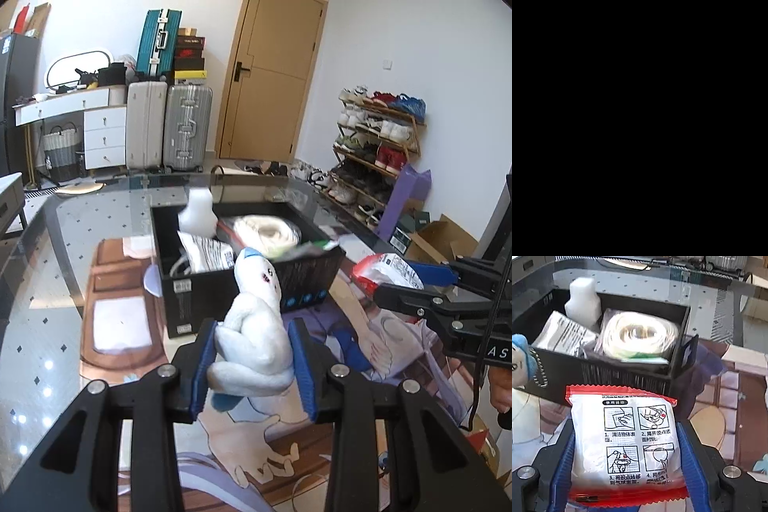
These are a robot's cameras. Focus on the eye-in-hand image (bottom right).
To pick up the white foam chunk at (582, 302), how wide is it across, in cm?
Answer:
4.0 cm.
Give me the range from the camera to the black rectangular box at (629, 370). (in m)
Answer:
0.180 m.
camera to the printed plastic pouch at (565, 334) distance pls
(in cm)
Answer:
25.8 cm.
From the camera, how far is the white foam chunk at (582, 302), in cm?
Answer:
26.5 cm.
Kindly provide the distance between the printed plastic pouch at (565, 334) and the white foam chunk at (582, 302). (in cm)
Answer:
4.1 cm.
